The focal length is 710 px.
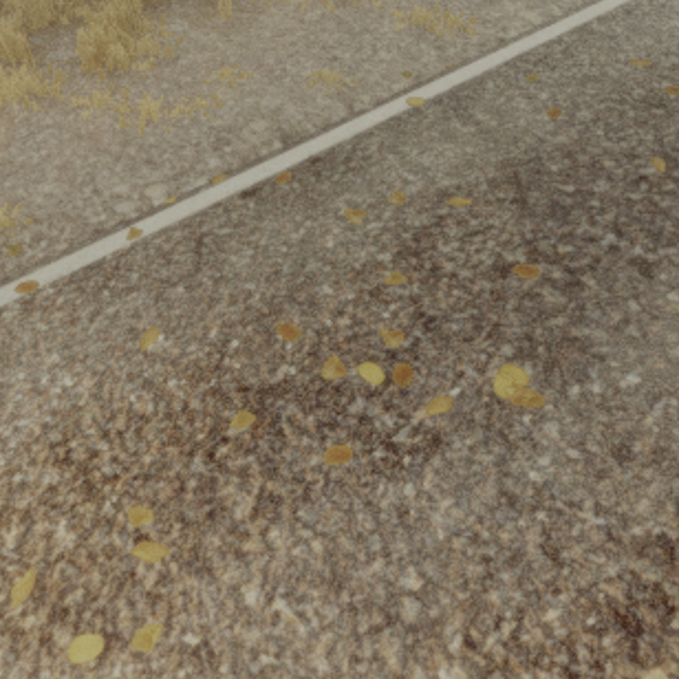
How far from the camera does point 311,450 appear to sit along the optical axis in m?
3.58

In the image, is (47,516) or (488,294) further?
(488,294)

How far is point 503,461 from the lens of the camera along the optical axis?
3.58 metres

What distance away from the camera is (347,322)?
4074 mm

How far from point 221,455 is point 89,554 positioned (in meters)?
0.75

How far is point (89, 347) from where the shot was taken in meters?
3.94

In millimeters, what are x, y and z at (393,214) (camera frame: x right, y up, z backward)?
(339, 838, -4634)

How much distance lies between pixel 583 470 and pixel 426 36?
4.37 m

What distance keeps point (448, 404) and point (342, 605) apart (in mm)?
1132

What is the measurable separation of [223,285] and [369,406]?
1.19 meters

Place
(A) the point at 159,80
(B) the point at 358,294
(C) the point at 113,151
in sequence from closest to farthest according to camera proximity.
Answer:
1. (B) the point at 358,294
2. (C) the point at 113,151
3. (A) the point at 159,80

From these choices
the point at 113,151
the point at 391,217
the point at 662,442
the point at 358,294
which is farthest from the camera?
the point at 113,151

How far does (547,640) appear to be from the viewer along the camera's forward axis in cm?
312

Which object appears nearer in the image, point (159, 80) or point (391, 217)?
point (391, 217)

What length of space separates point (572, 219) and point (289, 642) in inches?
121

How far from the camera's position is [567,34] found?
6068mm

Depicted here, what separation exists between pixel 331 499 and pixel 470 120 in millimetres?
3206

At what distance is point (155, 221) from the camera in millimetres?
4606

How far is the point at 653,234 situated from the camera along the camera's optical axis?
4535 mm

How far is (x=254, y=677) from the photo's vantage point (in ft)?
9.76

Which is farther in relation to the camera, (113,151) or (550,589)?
(113,151)

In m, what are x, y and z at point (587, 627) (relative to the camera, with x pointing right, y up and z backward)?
(1.00, -1.16, -3.16)

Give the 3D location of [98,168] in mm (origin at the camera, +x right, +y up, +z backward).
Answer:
(-1853, 1317, -5130)
